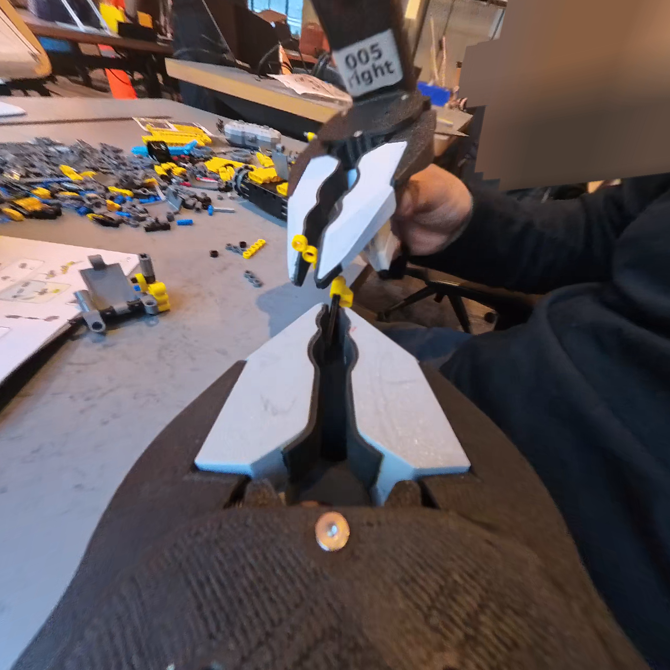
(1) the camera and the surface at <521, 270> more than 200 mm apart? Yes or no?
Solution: Yes.
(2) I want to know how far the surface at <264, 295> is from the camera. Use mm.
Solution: 247
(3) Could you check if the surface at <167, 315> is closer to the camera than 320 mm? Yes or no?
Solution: Yes.
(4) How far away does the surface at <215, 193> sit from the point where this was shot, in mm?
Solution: 381
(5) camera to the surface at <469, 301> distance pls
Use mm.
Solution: 1599
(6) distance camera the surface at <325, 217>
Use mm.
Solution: 169
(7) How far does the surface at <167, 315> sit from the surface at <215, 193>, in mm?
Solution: 249
